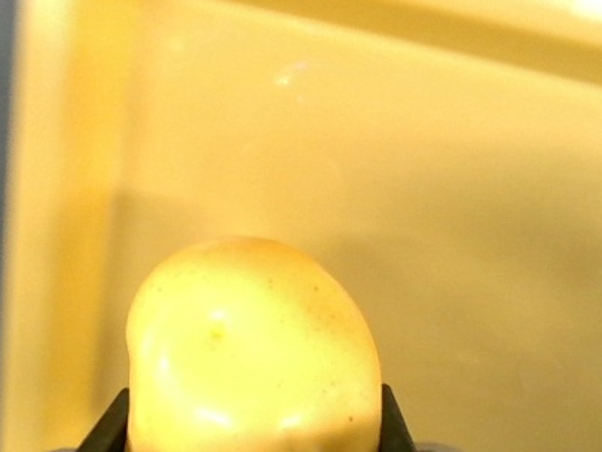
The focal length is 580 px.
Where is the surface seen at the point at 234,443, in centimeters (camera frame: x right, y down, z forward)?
(-1.3, 4.3, 11.5)

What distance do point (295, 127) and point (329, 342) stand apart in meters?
0.090

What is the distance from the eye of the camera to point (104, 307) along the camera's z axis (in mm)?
215

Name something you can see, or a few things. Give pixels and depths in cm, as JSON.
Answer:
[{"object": "yellow-orange potato", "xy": [251, 378], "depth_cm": 12.0}]

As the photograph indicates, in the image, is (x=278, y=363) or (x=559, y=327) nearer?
(x=278, y=363)

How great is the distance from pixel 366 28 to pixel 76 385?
16.7 cm

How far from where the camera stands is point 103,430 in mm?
132

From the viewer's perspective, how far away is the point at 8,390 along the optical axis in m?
0.203

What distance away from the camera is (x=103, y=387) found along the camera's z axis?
8.98 inches

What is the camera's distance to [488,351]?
22.0 centimetres

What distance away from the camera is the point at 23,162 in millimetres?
176

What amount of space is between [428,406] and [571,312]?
65 mm

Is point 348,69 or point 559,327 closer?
point 348,69

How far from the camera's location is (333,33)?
18.5 cm

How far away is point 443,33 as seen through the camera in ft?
0.589

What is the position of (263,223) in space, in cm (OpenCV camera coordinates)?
(-1.3, -0.1, 20.6)

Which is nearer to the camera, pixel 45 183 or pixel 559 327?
pixel 45 183

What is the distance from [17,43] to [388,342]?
17.0 cm
